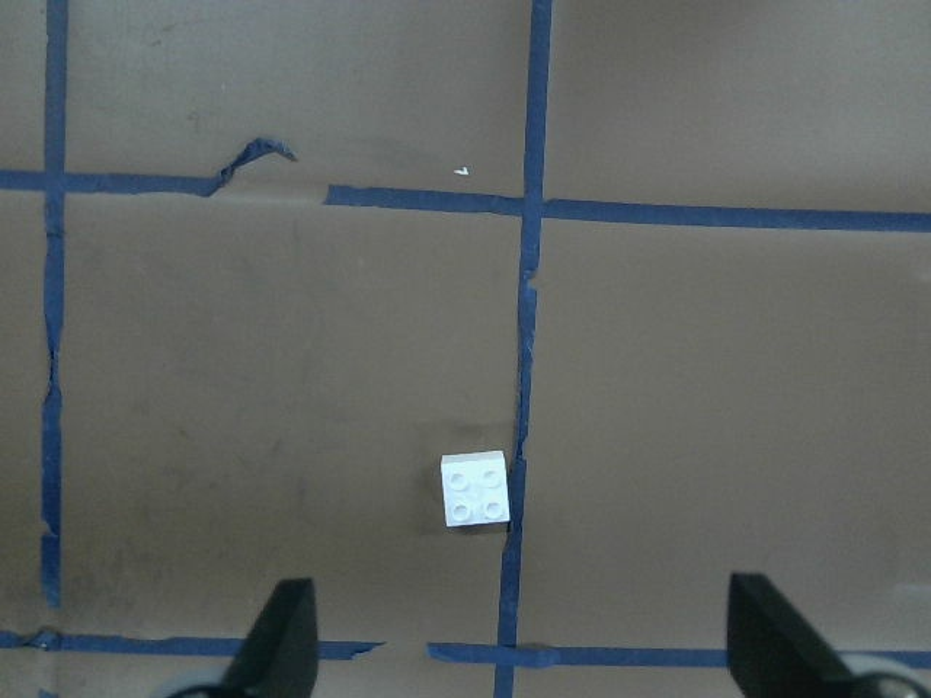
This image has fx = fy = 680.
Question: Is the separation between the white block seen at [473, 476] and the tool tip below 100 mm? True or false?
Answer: False.

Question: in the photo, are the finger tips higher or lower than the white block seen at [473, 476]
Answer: Lower.

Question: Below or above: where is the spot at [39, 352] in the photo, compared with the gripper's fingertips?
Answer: Above.

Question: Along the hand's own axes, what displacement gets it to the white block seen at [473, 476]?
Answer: 10 mm left, 25 mm down, 176 mm forward.

